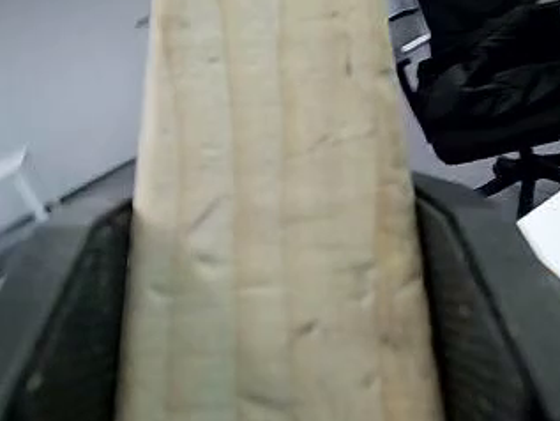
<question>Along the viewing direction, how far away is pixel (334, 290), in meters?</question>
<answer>0.07</answer>
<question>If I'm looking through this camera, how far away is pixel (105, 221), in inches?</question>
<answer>3</answer>
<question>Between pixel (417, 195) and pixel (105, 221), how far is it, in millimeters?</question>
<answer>44</answer>
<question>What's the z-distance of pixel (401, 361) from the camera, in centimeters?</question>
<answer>7</answer>
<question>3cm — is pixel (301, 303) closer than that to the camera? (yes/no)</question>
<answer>no</answer>
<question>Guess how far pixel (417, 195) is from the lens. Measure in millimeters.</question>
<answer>79</answer>
